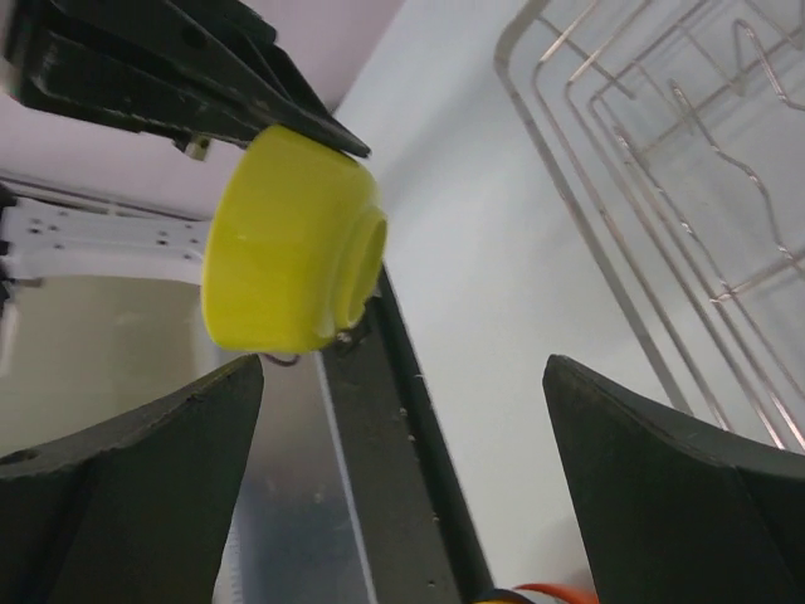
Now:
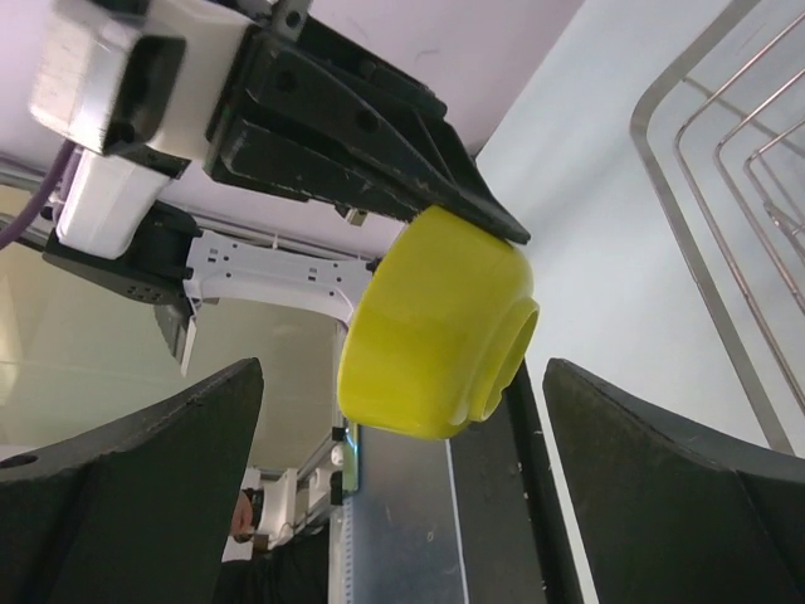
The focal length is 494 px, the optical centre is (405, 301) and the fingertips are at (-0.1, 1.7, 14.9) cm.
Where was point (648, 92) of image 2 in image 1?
[509, 27]
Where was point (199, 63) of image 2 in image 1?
out of view
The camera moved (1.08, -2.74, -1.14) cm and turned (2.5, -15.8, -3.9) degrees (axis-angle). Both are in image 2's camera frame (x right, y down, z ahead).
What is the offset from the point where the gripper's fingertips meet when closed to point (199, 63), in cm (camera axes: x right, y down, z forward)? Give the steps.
In image 1: out of view, so can't triangulate
Depth: about 17.7 cm
Right of the camera = (x - centre x) * depth / focal length = (199 - 405) * 17.7 / 494 = -7.4 cm
Down from the camera = (y - centre y) * depth / focal length = (63 - 301) * 17.7 / 494 = -8.5 cm
Offset = (right, down, depth) - fingertips = (-7.4, -8.5, 17.7) - (-0.1, 1.7, 14.9) = (-7.3, -10.2, 2.8) cm
Is that point where the fingertips would close? no
